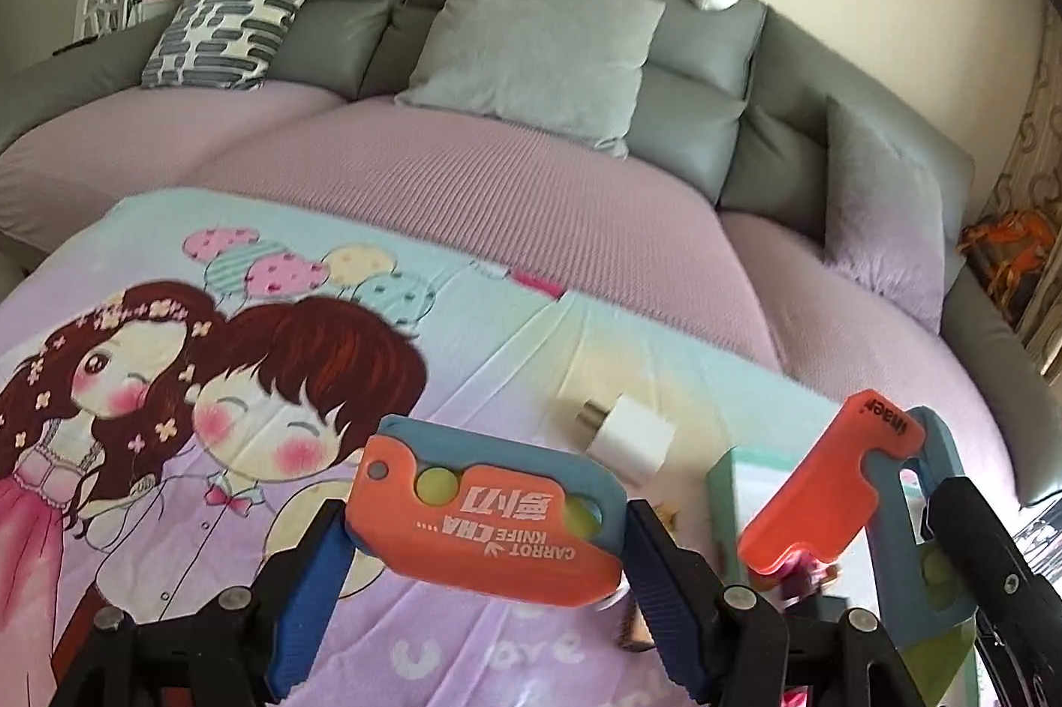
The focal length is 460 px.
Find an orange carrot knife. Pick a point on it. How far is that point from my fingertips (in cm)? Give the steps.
Where the fingertips would meet: pixel (481, 509), depth ≈ 13.1 cm
Orange carrot knife: pixel (484, 516), depth ≈ 10.4 cm
Ahead = object depth - fingertip depth = 10.4 - 13.1 = -2.7 cm
Right of the fingertips ≈ 0.1 cm
Down from the fingertips ≈ -0.5 cm
Straight-line distance = √(ahead² + right² + down²) = √((-2.7)² + 0.1² + (-0.5)²) = 2.7 cm
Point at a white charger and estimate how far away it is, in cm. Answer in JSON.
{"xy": [630, 435], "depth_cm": 25.7}
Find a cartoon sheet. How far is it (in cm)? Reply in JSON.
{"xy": [109, 398], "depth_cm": 21.4}
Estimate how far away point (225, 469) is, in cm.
21.3
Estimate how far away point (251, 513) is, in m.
0.203
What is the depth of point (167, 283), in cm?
28.1
